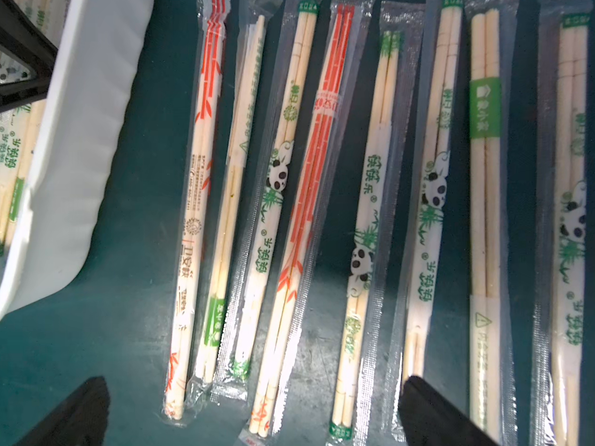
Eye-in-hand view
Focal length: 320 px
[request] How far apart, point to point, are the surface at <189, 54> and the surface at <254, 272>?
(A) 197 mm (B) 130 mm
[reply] (B)
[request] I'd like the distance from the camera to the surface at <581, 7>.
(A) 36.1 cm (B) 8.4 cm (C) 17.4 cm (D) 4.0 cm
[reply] (C)
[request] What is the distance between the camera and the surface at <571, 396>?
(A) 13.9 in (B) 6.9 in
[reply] (B)
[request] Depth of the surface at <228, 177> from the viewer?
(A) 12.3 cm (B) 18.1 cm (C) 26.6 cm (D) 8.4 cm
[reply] (B)
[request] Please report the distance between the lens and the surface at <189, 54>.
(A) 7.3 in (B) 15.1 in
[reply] (A)
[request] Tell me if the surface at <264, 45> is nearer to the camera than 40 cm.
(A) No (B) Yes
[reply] (B)
